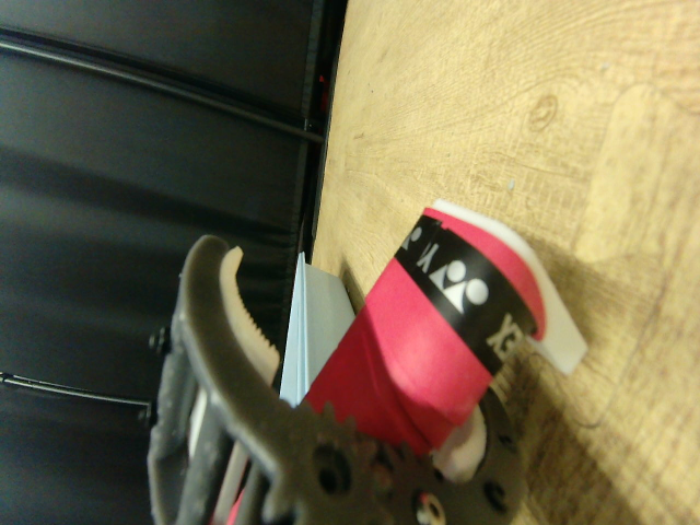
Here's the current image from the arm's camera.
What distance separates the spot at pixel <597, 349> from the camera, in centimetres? 6.5 cm, roughly.
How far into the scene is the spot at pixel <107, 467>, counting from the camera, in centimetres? Roughly 60.4 cm from the viewpoint.
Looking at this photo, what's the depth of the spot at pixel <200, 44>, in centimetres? Roughly 57.3 cm.
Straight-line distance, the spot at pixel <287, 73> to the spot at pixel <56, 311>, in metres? ~0.597 m
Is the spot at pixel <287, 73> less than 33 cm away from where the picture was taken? No
